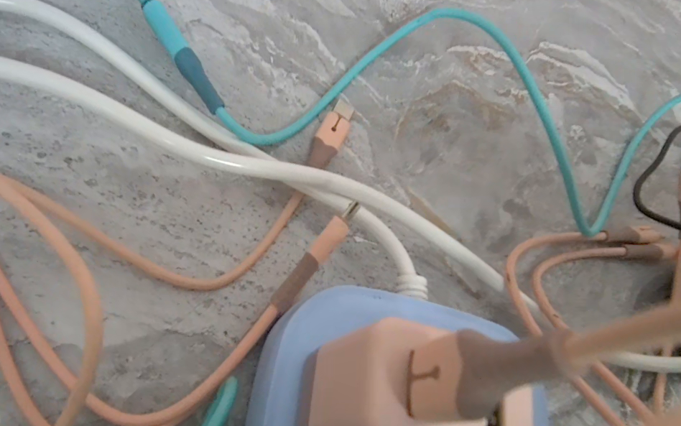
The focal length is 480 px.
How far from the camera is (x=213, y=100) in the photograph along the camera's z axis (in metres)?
0.172

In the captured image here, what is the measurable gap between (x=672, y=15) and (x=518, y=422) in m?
0.309

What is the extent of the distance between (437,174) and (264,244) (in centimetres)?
8.5

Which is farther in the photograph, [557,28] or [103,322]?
[557,28]

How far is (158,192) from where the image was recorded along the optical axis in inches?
6.59

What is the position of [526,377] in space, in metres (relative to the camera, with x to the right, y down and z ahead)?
(0.026, 0.022, 0.070)

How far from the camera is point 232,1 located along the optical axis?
204 millimetres

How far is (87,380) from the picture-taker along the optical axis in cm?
13.8

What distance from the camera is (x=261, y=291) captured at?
170 mm

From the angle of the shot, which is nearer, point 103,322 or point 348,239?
point 103,322

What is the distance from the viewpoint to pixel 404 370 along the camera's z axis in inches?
3.88

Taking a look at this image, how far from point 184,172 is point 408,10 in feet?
0.434

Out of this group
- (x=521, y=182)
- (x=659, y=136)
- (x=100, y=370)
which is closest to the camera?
(x=100, y=370)

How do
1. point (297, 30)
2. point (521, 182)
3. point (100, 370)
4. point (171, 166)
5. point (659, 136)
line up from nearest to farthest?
point (100, 370)
point (171, 166)
point (297, 30)
point (521, 182)
point (659, 136)

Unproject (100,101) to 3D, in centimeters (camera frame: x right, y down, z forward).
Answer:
(-8.3, -3.5, 16.4)

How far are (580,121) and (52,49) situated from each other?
0.789ft

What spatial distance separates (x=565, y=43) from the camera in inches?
10.86

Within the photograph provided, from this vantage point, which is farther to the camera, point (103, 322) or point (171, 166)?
point (171, 166)

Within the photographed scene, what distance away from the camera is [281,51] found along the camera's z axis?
0.675 ft

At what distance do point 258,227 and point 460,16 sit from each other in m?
0.147

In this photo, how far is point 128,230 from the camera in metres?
0.159

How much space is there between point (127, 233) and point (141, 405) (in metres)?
0.053

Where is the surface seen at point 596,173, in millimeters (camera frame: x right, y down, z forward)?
(125, -16, 255)
